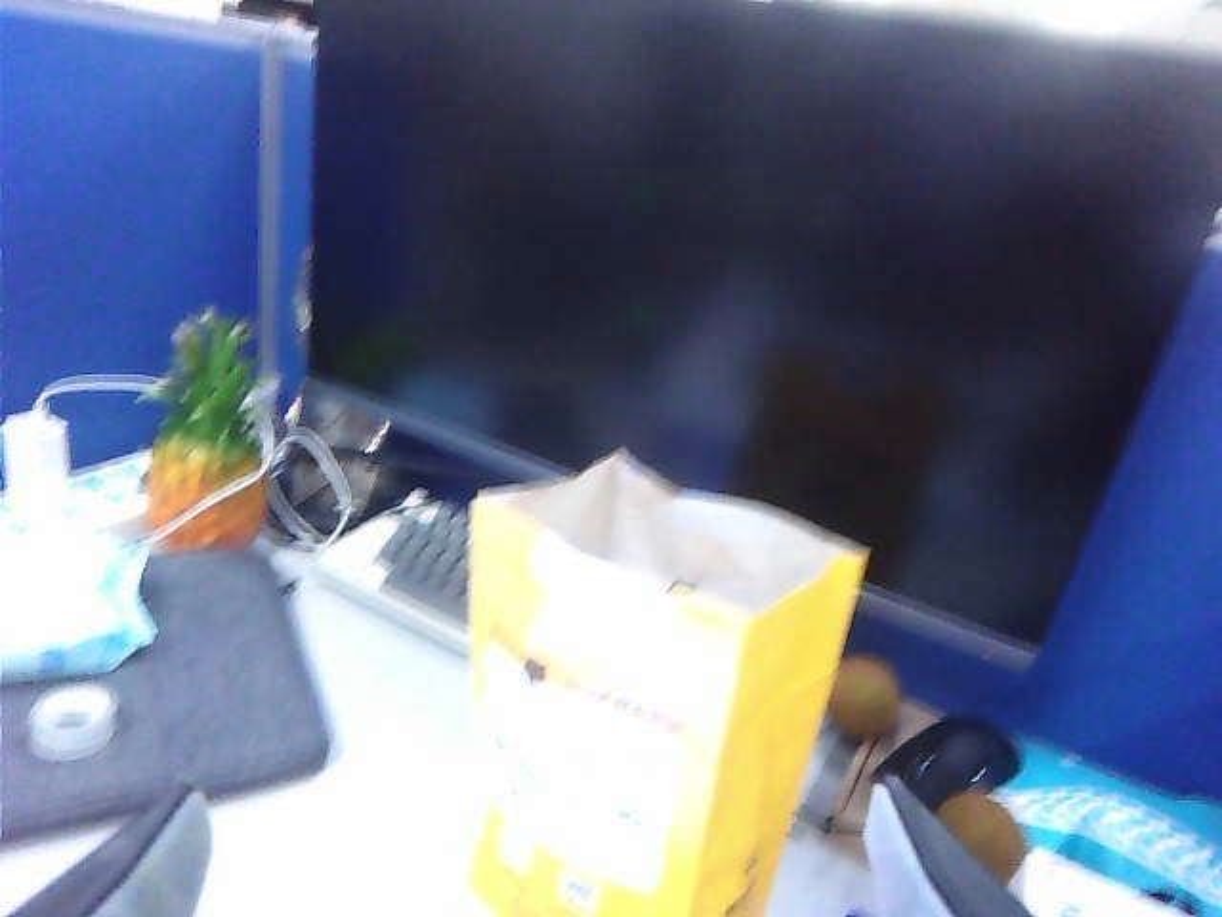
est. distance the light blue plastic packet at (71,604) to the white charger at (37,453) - 21.3cm
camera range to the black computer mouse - 61.3cm
